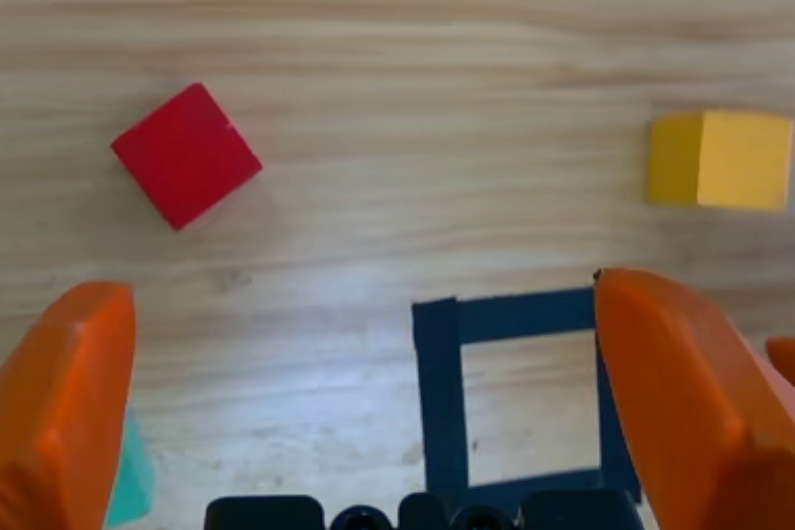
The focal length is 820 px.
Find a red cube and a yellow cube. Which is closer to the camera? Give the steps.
Red cube: at (190, 154), depth: about 29.6 cm
Yellow cube: at (721, 159), depth: about 32.6 cm
Compare the depths: 29.6 < 32.6
Answer: red cube
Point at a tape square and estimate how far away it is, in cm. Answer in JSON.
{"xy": [438, 400], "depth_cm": 35.6}
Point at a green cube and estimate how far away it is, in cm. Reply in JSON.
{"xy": [134, 472], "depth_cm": 30.3}
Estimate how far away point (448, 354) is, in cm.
35.5
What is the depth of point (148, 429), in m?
0.339
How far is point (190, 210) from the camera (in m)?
0.297
